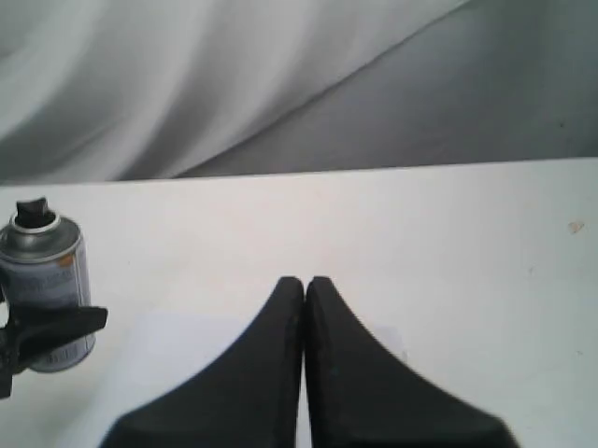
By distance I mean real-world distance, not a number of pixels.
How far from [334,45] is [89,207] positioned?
21.00 inches

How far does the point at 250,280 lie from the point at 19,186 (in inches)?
38.20

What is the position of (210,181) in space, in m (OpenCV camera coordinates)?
(-0.150, -0.042, 0.787)

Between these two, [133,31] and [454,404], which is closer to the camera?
[454,404]

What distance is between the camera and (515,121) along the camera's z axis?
897mm

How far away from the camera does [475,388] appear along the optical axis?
15.29 inches

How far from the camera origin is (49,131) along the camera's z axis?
1084 millimetres

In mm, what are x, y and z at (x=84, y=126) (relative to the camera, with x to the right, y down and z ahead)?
(-490, -182, 1063)

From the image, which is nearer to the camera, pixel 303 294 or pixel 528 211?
pixel 303 294

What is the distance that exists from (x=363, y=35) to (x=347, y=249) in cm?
46.7

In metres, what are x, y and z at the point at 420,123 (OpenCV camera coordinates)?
(0.249, -0.167, 0.937)

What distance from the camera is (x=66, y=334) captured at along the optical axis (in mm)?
350

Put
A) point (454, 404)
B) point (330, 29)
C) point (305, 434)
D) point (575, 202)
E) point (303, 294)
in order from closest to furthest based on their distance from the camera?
1. point (454, 404)
2. point (303, 294)
3. point (305, 434)
4. point (575, 202)
5. point (330, 29)

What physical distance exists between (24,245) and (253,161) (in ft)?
2.513

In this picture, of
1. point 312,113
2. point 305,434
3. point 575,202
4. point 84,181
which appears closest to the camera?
point 305,434

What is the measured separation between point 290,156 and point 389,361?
3.218 ft

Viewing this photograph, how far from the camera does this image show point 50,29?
0.919 meters

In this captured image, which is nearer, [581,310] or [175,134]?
[581,310]

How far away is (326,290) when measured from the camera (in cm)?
10.7

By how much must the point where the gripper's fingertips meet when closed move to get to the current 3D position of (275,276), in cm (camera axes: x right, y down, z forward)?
(-3.0, 5.2, 43.5)

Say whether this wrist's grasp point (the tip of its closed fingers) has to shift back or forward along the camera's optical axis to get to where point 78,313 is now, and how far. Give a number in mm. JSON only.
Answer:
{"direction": "forward", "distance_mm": 236}

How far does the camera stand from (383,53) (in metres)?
0.861

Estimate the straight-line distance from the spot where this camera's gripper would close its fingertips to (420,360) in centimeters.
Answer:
33.8

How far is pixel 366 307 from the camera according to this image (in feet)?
1.592

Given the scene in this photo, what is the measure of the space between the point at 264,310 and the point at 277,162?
97.7 cm

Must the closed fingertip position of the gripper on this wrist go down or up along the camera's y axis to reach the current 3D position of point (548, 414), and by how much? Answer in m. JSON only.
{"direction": "down", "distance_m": 0.128}

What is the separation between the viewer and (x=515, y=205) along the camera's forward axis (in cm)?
55.9
